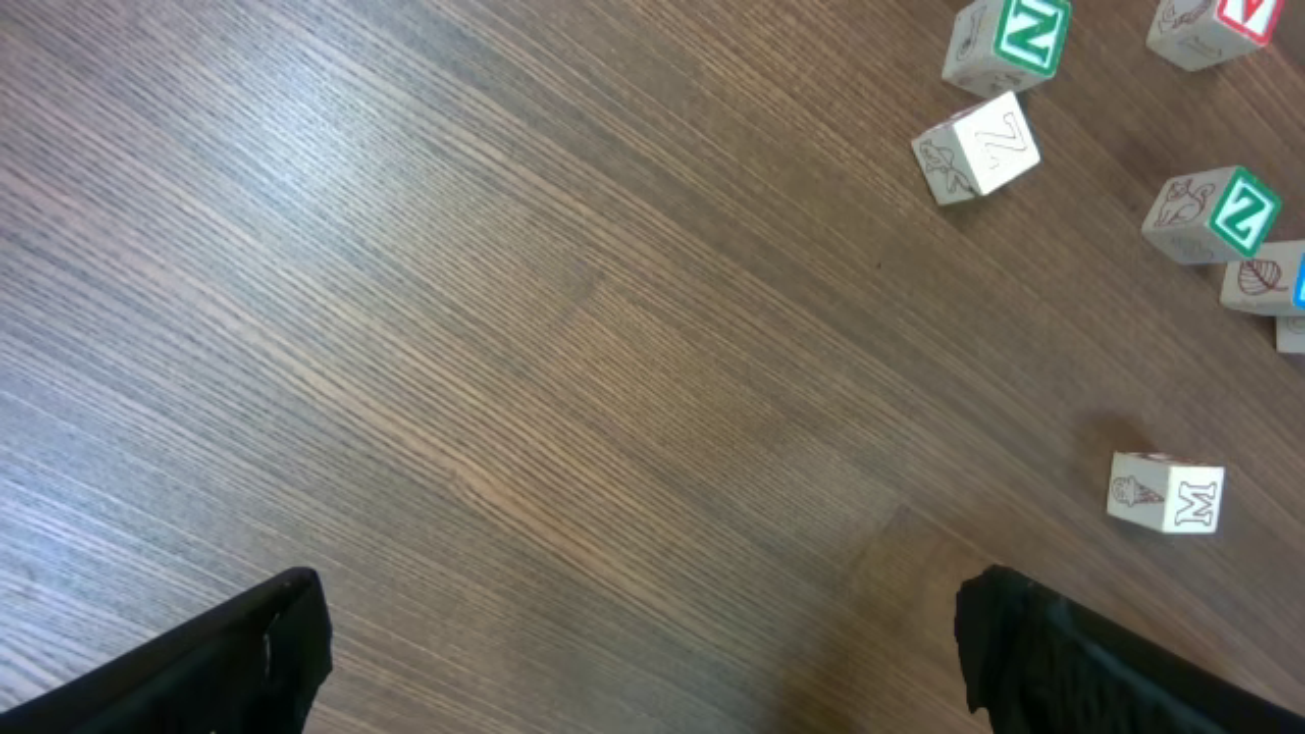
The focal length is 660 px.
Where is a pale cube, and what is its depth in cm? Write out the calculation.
Position in the image: (1167, 490)
Opposite edges: (1158, 532), (1171, 457)
Size in pixels = √((1171 − 1158)² + (532 − 457)²) = 76 px
Actual size ≈ 3.3 cm
Distance from the camera = focal length × actual size ÷ size in pixels = 660 × 3.3 ÷ 76 = 28.7 cm
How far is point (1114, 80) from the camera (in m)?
0.294
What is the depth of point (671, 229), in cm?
25.9
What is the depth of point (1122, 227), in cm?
30.2
